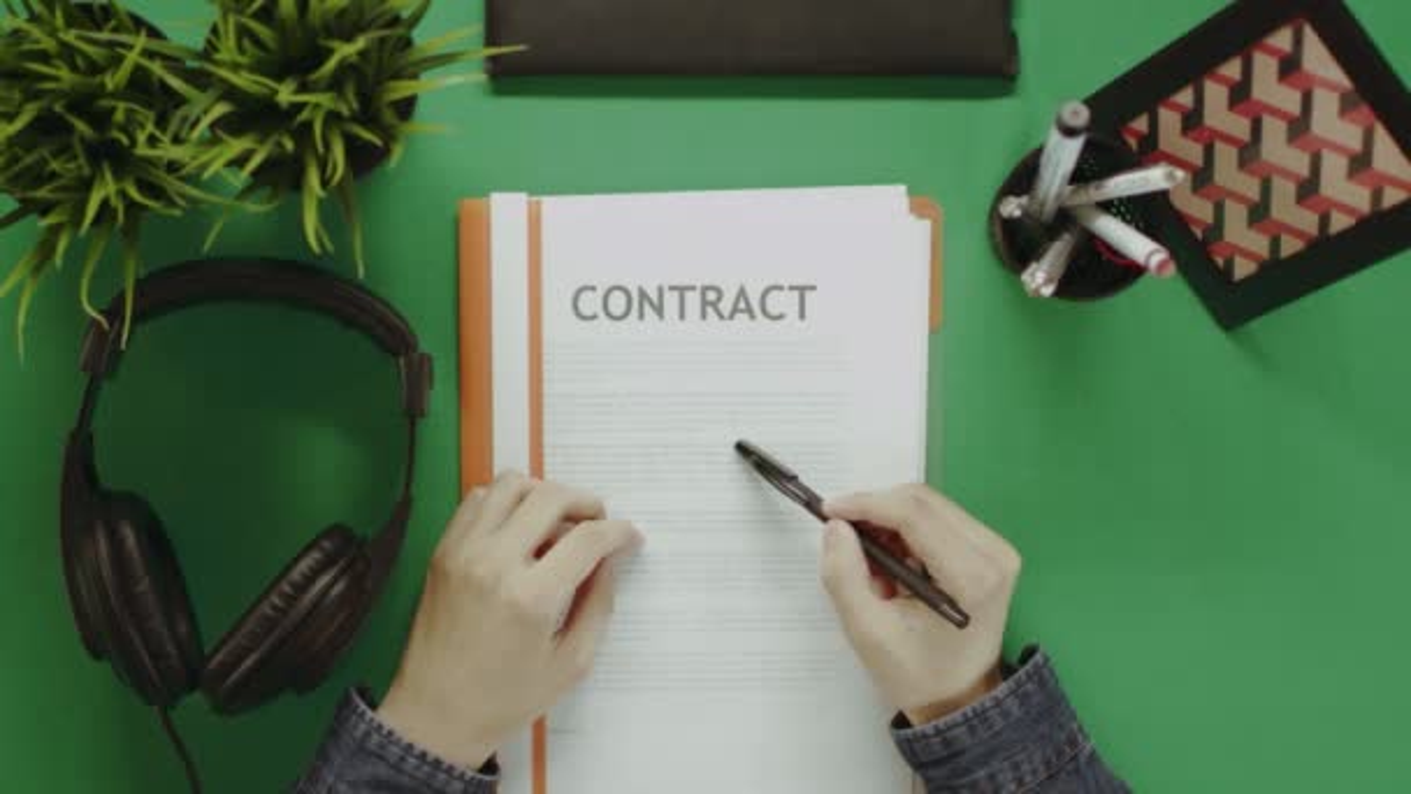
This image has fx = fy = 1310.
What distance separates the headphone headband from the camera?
Approximately 61.6 centimetres
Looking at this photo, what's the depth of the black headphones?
Approximately 59.9 centimetres
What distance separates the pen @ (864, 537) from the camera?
Approximately 64.5 centimetres
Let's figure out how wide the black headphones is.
Approximately 15.4 centimetres
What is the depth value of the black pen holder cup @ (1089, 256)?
Approximately 64.8 centimetres
